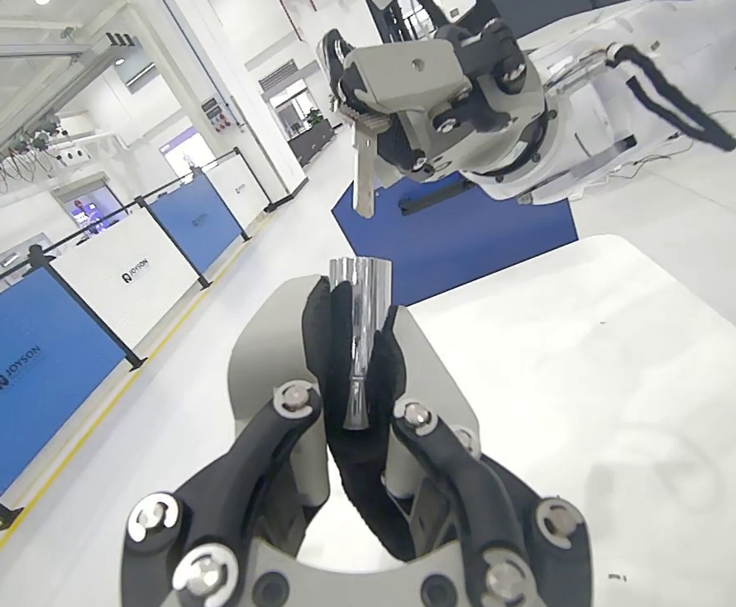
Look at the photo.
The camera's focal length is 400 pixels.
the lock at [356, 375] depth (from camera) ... 11.0 cm
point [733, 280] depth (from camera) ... 124.7 cm
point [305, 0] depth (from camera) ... 662.9 cm
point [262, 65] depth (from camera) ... 676.1 cm
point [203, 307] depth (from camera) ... 390.6 cm
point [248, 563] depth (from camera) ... 6.2 cm
